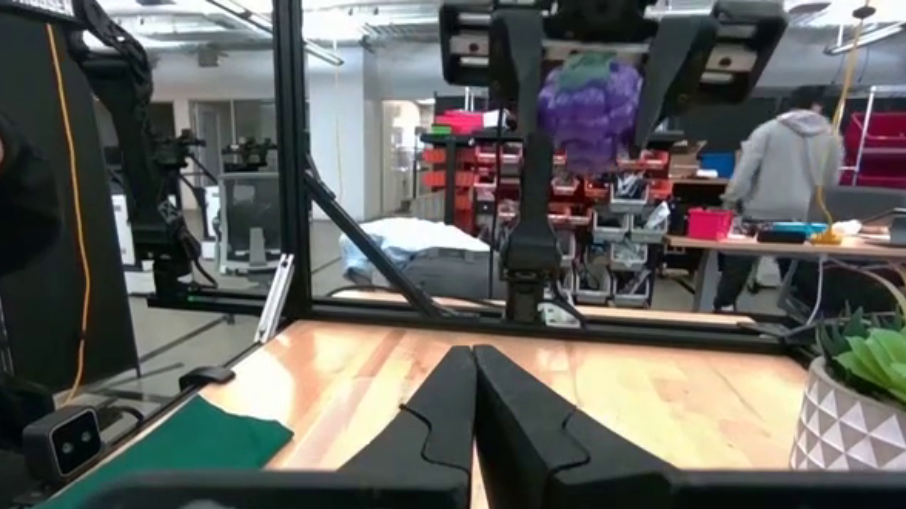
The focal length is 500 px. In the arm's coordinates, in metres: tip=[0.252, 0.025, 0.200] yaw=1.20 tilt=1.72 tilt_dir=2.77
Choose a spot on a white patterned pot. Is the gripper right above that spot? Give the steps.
White patterned pot: pixel (852, 429)
Spot straight below the gripper: below the picture
Gap right in the picture ≈ 0.248 m
Gap up in the picture ≈ 0.166 m
Picture right, in the arm's axes = (cos(yaw), sin(yaw)) = (cos(1.20), sin(1.20)) = (0.362, 0.932)
Picture up, in the arm's axes = (-sin(yaw), cos(yaw)) = (-0.932, 0.362)
Move = gap right × picture right + gap up × picture up = 0.248 × (0.362, 0.932) + 0.166 × (-0.932, 0.362) = (-0.065, 0.291) m
Goal = tip + move = (0.252, 0.025) + (-0.065, 0.291) = (0.187, 0.316) m
Distance to move = √((-0.065)² + 0.291²) = 0.298 m
Lined up (within 0.02 m)? 0.298 ≥ 0.02, so no
